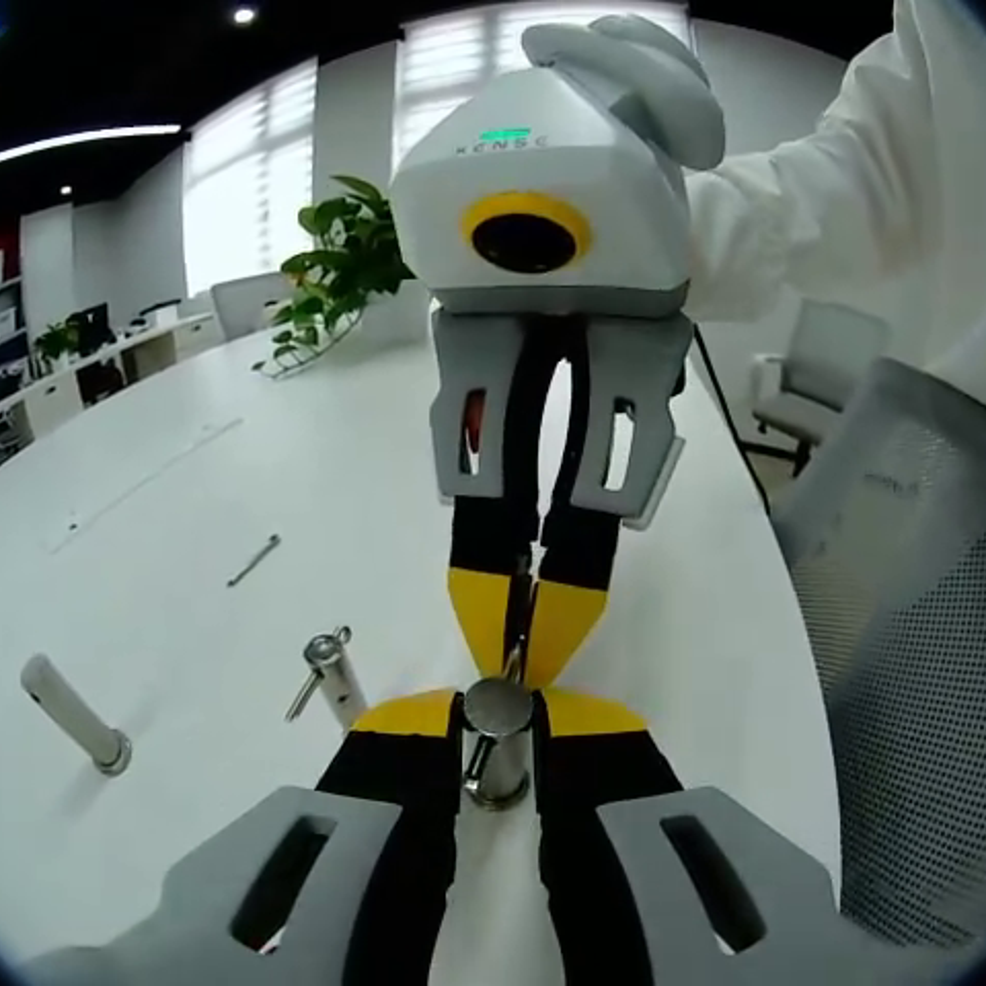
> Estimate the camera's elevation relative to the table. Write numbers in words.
seventeen centimetres
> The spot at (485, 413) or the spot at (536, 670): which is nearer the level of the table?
the spot at (536, 670)
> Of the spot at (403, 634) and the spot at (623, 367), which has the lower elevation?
the spot at (403, 634)
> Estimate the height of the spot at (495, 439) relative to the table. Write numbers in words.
eleven centimetres
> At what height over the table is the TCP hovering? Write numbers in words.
six centimetres
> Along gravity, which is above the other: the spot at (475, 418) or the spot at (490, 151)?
the spot at (490, 151)
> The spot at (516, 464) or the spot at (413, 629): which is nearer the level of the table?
the spot at (413, 629)
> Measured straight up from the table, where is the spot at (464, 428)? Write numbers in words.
twelve centimetres
